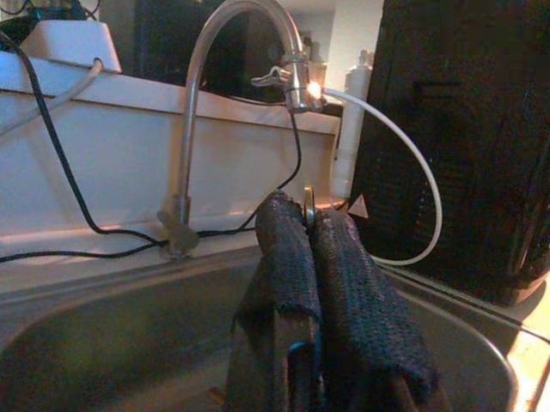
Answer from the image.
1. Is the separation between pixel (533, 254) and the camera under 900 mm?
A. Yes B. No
A
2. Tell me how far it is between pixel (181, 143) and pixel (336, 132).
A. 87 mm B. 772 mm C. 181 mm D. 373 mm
D
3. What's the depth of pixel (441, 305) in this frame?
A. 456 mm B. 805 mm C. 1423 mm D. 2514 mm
A
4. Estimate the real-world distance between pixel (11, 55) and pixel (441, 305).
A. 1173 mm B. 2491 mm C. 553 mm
C
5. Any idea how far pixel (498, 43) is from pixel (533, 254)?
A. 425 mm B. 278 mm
B
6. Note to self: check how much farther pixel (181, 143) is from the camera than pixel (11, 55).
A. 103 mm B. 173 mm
A
